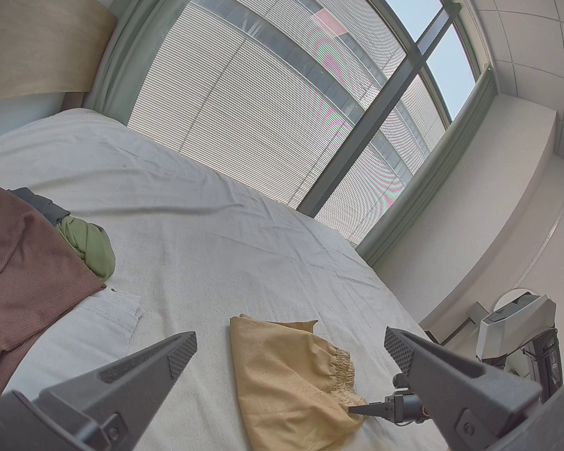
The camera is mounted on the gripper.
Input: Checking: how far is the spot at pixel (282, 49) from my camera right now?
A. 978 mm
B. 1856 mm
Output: A
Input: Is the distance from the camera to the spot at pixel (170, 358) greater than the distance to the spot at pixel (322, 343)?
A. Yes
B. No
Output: B
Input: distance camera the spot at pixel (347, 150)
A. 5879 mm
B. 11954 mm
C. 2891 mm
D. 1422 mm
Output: D
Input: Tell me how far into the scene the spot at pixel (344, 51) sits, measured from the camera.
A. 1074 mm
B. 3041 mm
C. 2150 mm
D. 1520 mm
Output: A
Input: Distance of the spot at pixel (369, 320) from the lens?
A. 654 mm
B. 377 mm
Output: A
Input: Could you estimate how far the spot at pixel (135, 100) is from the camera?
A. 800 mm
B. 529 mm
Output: A
